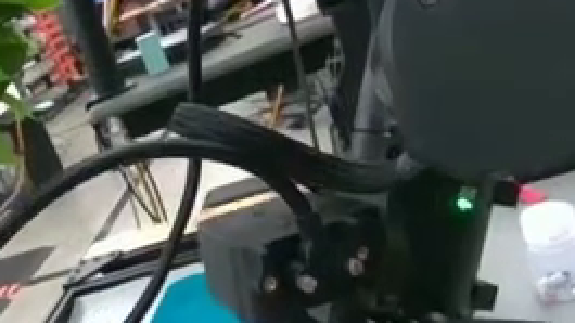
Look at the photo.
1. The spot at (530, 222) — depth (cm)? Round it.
50
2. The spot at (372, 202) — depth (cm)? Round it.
25
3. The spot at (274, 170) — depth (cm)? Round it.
22
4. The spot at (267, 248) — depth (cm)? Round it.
23
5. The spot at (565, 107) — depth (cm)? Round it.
20
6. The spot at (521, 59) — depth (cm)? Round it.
20
